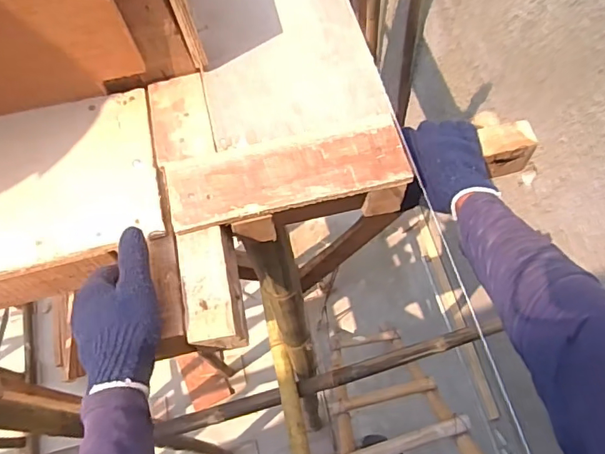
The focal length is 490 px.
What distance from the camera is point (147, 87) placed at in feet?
1.982

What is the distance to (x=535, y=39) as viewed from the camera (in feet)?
6.744

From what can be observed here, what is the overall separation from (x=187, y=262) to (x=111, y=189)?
120 millimetres

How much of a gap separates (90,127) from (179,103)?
0.340 ft

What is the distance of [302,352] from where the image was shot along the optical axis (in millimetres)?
1407

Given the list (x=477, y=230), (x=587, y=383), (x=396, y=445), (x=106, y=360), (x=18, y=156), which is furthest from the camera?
(x=396, y=445)

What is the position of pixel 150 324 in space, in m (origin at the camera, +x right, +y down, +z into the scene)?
(-0.132, 0.085, 0.438)

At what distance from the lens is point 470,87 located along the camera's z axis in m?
2.641

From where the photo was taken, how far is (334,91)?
58.0 cm

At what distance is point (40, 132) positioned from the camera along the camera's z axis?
0.579 metres

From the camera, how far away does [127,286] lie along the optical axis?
0.450 meters

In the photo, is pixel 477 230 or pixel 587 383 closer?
pixel 587 383

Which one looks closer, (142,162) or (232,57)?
(142,162)

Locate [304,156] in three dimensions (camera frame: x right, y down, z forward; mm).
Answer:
(3, -78, 539)

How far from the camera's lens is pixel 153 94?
597 millimetres

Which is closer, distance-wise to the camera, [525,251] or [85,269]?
[525,251]

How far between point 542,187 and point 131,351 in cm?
213.6

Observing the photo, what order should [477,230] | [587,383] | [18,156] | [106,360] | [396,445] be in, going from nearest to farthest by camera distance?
1. [587,383]
2. [106,360]
3. [477,230]
4. [18,156]
5. [396,445]

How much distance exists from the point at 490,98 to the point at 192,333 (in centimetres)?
244.9

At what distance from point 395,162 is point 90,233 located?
1.071 feet

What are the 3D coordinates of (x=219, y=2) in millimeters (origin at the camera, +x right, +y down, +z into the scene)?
(-108, -293, 650)

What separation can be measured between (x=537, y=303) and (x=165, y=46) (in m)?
0.472

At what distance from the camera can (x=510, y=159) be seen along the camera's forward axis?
0.641 meters
